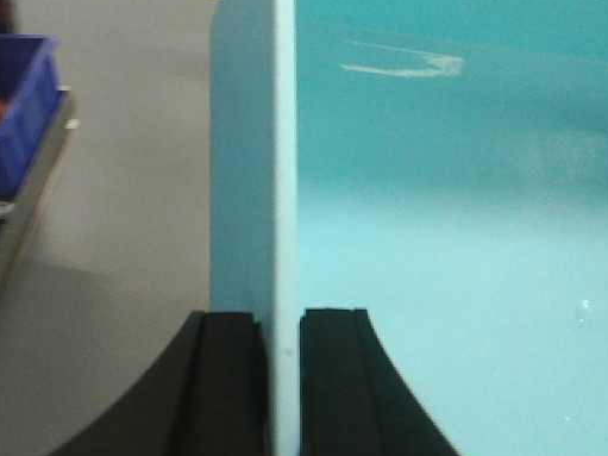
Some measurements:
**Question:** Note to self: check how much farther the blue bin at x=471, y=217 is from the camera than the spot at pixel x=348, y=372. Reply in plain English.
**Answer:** Relative to the spot at pixel x=348, y=372, the blue bin at x=471, y=217 is further back by 14.9cm.

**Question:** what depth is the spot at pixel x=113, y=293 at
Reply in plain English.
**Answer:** From the lens, the spot at pixel x=113, y=293 is about 138.6cm away.

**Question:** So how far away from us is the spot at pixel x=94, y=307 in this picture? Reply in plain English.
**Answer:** Relative to the camera, the spot at pixel x=94, y=307 sits at a depth of 135.1cm.

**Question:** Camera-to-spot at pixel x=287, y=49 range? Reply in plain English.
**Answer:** The spot at pixel x=287, y=49 lies at roughly 13.3cm from the camera.

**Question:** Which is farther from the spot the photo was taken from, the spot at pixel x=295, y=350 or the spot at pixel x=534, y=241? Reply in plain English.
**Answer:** Depth comparison of the spot at pixel x=295, y=350 and the spot at pixel x=534, y=241: the farther is the spot at pixel x=534, y=241.

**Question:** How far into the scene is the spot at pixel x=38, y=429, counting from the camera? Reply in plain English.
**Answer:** The distance from the camera to the spot at pixel x=38, y=429 is 123.1cm.

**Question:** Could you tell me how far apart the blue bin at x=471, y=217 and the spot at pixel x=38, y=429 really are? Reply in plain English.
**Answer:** Taking depth into account, the blue bin at x=471, y=217 and the spot at pixel x=38, y=429 are 123.6cm apart.

